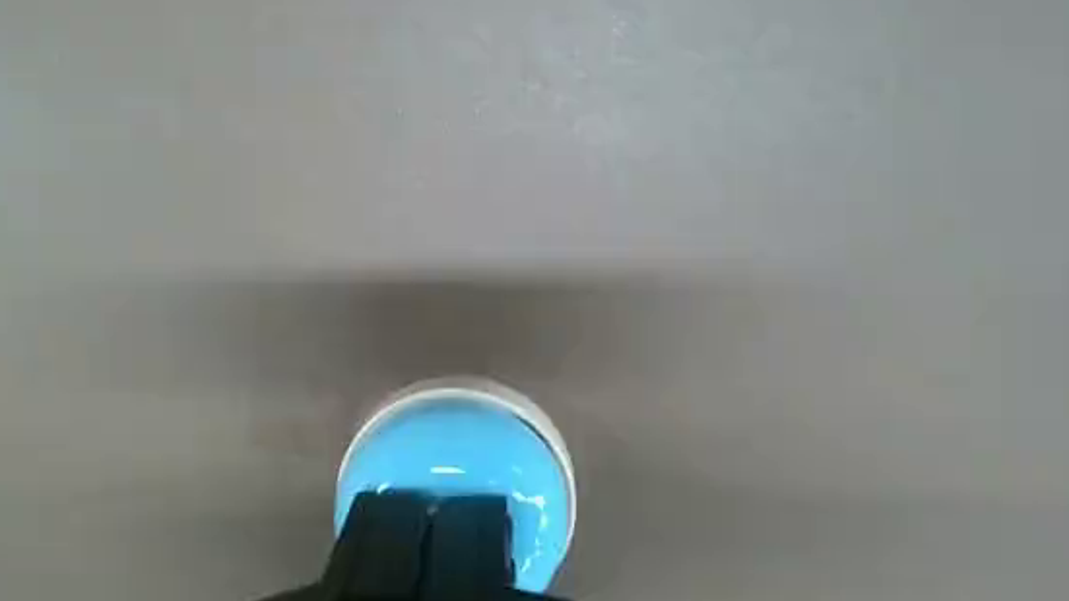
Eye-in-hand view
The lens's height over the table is 195 millimeters.
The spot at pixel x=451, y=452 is 29 millimeters above the table.
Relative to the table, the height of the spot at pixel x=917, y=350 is 0 millimeters.
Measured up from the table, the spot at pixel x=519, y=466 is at 28 millimeters.
